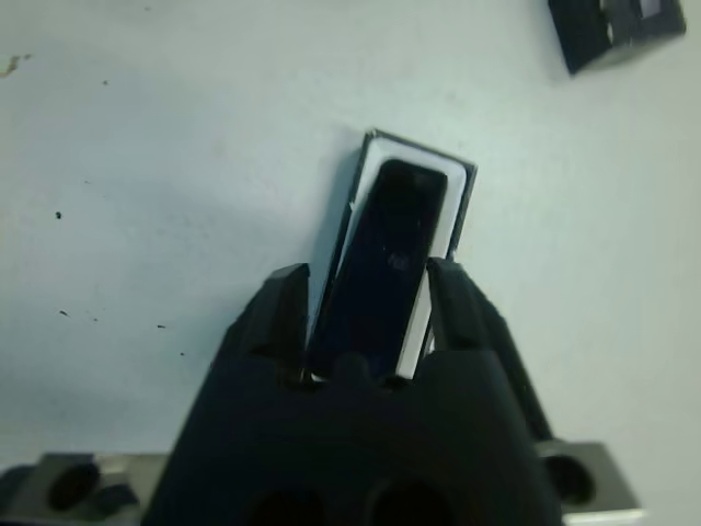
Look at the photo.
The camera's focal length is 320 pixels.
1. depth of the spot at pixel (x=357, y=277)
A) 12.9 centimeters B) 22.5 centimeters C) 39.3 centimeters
A) 12.9 centimeters
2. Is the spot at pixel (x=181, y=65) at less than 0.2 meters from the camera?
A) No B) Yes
B) Yes
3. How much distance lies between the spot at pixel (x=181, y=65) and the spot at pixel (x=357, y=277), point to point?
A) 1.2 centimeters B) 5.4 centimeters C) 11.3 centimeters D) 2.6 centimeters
C) 11.3 centimeters
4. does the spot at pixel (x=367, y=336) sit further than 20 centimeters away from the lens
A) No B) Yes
A) No
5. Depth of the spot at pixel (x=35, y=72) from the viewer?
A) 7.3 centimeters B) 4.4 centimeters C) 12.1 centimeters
C) 12.1 centimeters
